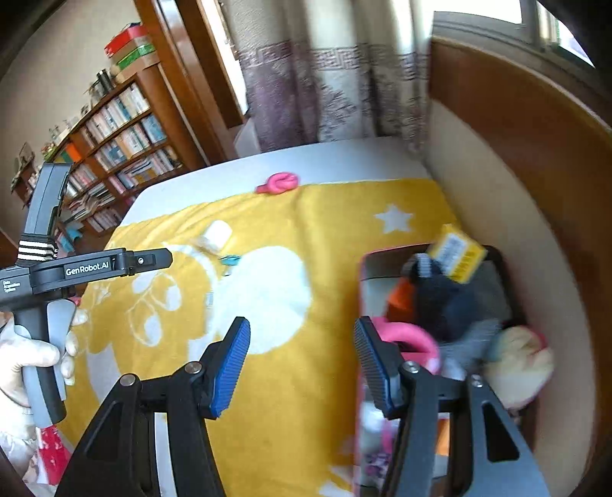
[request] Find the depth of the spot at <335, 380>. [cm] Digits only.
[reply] 21.4
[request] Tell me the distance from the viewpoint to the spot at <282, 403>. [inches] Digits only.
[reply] 8.2
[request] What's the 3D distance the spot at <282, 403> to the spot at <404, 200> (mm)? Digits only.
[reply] 329
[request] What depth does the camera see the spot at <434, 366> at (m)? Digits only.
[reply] 0.131
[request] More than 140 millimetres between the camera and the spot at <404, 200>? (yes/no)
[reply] Yes
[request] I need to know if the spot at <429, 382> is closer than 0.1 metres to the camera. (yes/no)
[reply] Yes
